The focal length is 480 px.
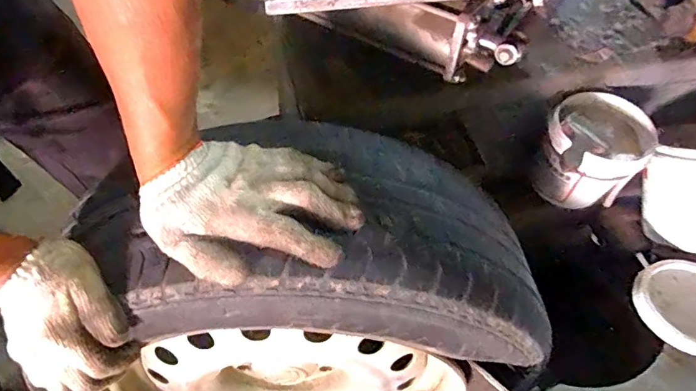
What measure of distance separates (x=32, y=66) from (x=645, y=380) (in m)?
0.814

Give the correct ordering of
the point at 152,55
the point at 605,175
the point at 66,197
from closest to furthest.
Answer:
the point at 152,55 → the point at 605,175 → the point at 66,197

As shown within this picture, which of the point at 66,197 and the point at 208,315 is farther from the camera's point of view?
the point at 66,197

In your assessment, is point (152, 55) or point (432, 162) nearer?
point (152, 55)

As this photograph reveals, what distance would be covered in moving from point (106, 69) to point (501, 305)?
1.272ft

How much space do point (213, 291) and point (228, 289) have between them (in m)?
0.014

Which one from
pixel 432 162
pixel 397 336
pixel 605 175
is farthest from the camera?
pixel 605 175

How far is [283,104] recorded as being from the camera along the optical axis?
0.678 metres

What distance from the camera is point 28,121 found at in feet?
1.726

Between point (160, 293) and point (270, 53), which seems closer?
point (160, 293)

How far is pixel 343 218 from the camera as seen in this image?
0.387 meters

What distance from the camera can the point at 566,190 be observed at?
702 mm

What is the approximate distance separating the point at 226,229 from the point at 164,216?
50 mm

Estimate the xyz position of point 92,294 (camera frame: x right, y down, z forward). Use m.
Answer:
(-0.203, 0.079, 0.365)

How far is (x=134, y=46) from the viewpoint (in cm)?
30.4

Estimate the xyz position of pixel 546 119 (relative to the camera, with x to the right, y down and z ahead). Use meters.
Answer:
(0.261, -0.100, 0.675)

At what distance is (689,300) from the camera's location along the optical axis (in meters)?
0.678

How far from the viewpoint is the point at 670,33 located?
0.760 m

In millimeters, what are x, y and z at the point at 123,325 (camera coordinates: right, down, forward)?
(-182, 105, 373)

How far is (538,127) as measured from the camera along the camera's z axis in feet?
2.240

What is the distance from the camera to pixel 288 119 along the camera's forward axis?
26.68 inches

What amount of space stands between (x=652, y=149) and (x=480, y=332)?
1.340ft

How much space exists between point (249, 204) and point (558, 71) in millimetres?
528
